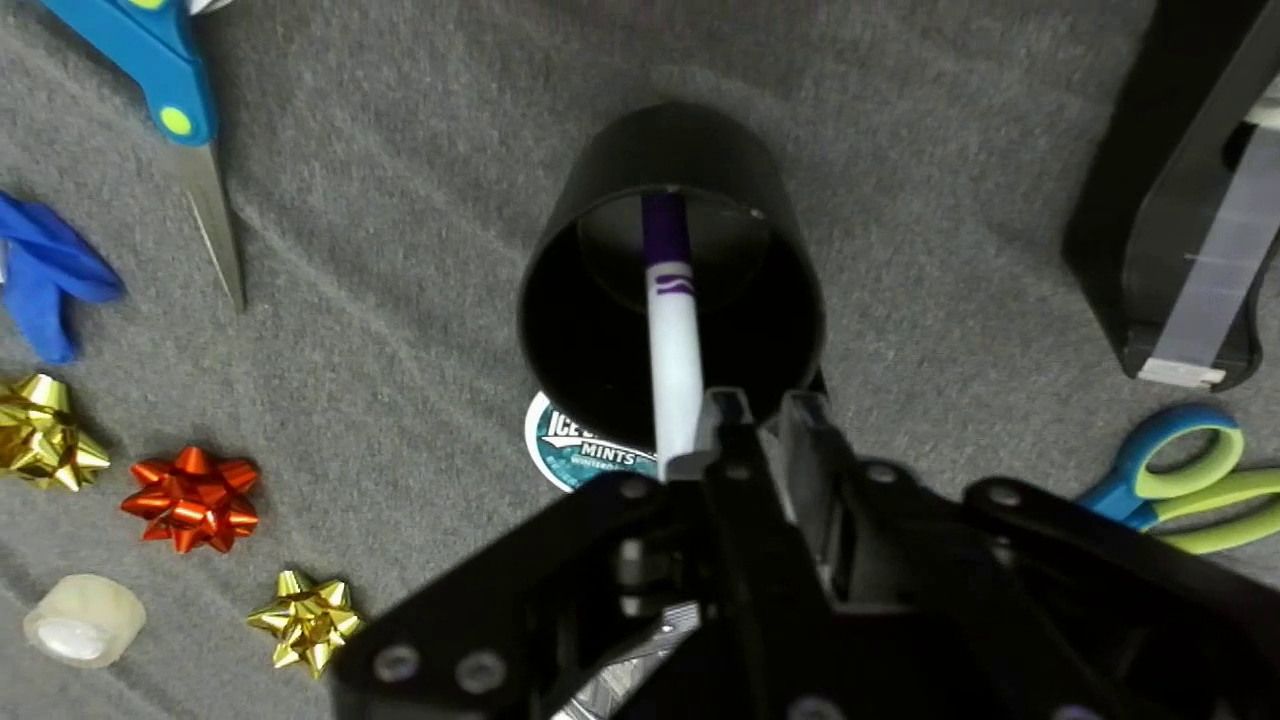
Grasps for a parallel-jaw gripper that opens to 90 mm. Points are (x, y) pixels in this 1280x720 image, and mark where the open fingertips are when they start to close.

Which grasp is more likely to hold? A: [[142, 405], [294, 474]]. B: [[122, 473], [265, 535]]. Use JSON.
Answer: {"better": "B", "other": "slips"}

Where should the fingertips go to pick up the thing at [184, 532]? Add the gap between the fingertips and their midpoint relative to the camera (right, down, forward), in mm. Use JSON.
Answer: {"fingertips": [[129, 436], [278, 528]], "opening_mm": 84, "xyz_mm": [-222, 62, 376]}

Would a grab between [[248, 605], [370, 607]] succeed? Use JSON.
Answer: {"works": true}

